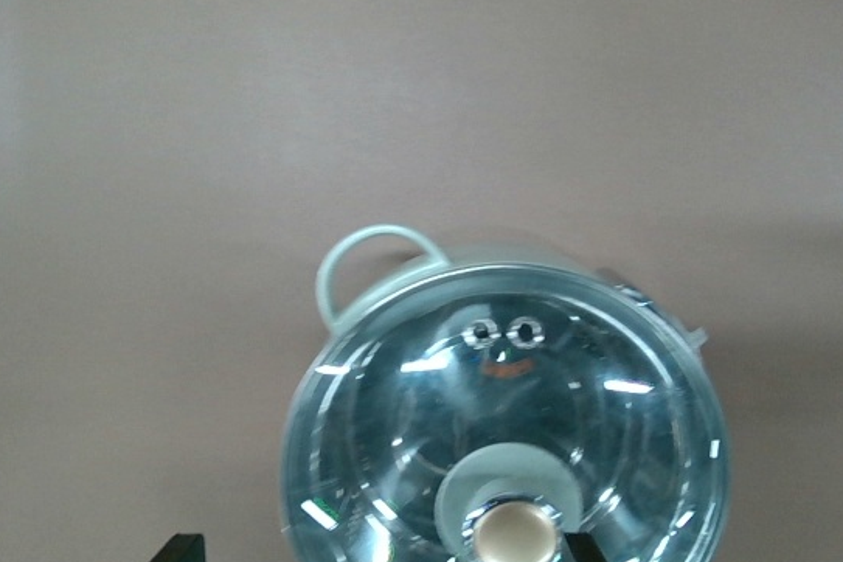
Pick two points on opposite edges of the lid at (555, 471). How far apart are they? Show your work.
Actual size ≈ 23.2 cm
Edges: (283, 471), (725, 471)
Size in pixels = 725 - 283 = 442 px
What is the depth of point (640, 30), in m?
0.400
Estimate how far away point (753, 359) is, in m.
0.437
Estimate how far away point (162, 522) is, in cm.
46.3
